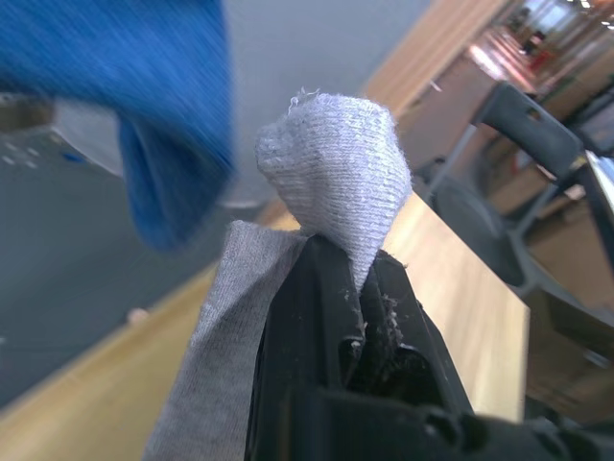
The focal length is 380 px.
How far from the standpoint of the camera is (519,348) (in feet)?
1.39

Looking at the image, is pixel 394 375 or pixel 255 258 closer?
pixel 394 375

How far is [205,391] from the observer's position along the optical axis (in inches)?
3.57

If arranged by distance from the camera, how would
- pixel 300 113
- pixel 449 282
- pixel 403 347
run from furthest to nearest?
pixel 449 282 → pixel 300 113 → pixel 403 347

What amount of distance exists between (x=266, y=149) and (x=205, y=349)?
5.1 centimetres

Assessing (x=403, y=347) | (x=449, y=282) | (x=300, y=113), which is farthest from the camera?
(x=449, y=282)

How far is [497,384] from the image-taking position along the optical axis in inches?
14.75

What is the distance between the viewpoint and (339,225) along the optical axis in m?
0.08

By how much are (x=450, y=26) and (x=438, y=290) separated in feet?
0.86

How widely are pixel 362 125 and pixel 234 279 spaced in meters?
0.05

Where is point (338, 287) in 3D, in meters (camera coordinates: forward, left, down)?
(0.067, -0.005, 0.010)

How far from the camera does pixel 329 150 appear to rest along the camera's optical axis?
7.7 centimetres

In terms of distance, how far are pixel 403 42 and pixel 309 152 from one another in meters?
0.30

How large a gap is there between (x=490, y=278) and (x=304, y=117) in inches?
18.87

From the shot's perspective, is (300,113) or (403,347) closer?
(403,347)

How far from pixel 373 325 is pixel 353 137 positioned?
0.04m

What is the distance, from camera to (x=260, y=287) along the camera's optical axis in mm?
97

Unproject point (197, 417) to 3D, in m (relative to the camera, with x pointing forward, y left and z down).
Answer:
(0.090, 0.027, 0.044)

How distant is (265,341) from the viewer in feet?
0.21

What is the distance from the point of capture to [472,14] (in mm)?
291

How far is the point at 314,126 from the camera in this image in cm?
8.0

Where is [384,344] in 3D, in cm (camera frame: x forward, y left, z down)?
(6.2, -1.2, 1.8)
